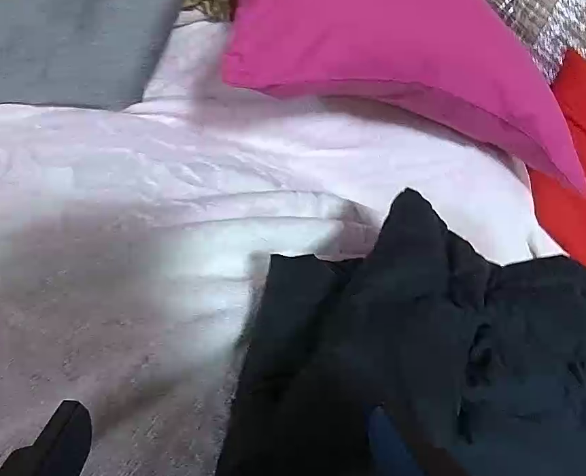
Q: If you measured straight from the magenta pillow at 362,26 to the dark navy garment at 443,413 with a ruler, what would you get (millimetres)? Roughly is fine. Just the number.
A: 243
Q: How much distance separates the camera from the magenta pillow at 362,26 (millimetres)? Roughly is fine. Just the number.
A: 263
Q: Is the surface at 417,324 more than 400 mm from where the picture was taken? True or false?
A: False
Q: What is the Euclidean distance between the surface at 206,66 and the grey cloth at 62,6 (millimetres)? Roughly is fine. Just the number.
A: 151
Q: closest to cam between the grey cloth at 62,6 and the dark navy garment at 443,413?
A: dark navy garment
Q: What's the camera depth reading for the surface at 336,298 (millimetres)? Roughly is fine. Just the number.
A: 203
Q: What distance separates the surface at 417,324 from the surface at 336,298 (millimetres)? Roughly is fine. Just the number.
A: 42
